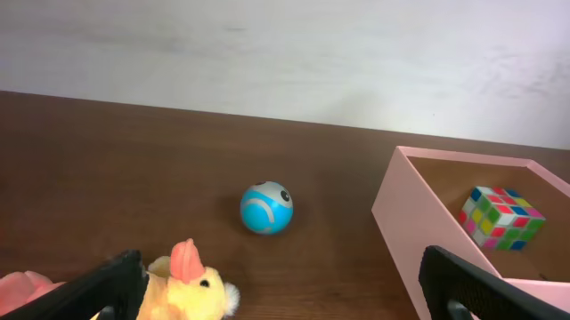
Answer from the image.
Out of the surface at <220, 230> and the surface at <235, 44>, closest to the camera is the surface at <220, 230>.
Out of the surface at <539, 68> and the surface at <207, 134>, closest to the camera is the surface at <207, 134>.
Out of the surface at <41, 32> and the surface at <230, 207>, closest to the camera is the surface at <230, 207>.
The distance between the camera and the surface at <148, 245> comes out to 12 inches.
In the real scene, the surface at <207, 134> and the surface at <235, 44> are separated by 7 inches, point to point.
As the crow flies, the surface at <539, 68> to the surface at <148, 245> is 32 inches.
